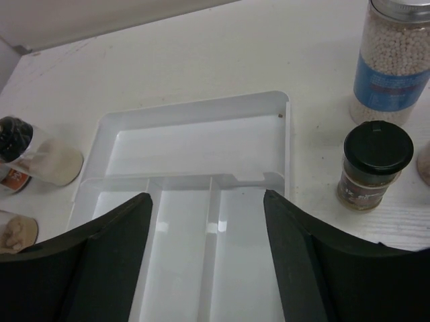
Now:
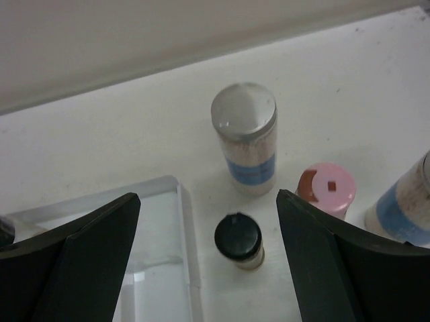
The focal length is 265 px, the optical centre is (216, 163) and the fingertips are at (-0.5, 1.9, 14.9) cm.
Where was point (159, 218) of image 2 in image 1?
[255, 140]
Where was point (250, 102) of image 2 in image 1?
out of view
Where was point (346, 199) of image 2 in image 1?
out of view
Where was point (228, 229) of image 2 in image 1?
[366, 136]
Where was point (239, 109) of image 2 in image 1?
out of view
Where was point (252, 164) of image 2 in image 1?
[402, 72]
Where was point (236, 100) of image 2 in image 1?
out of view
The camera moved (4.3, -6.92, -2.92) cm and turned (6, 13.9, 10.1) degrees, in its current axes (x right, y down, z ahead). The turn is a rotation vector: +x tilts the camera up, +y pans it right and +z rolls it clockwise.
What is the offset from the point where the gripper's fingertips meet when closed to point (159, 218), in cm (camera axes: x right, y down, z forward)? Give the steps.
Same point in image 1: (255, 140)
Lens distortion: small
With the camera's turn undone = (255, 140) rotated by (-6, -13.9, -10.1) degrees = (188, 167)
Shift in y = 167 - 218 = -51 px
Pixels from centre = 167 - 163 = 4 px
Depth = (focal length * move down - pixels from centre * move ahead) / shift = (265 * (-6.92) - 4 * (-2.92)) / (-51) = (-1833.8 - (-11.68)) / (-51) = -1822.12 / (-51) = 35.7 cm
Right of the camera = (x - centre x) * depth / focal length = (159 - 216) * 35.7 / 265 = -7.7 cm
Down from the camera = (y - centre y) * depth / focal length = (218 - 163) * 35.7 / 265 = 7.4 cm
Offset = (right, down, depth) - fingertips = (-7.7, 7.4, 35.7) - (-0.5, 1.9, 14.9) = (-7.2, 5.5, 20.8) cm
Between the fingers? no
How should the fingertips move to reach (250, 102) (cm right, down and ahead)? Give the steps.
Same point in image 1: out of view, so can't triangulate
Depth ~ 23.0 cm
Right of the camera = (x - centre x) * depth / focal length = (250 - 216) * 23.0 / 265 = 3.0 cm
Down from the camera = (y - centre y) * depth / focal length = (102 - 163) * 23.0 / 265 = -5.3 cm
Offset = (right, down, depth) - fingertips = (3.0, -5.3, 23.0) - (-0.5, 1.9, 14.9) = (3.5, -7.2, 8.1) cm
Between the fingers? no
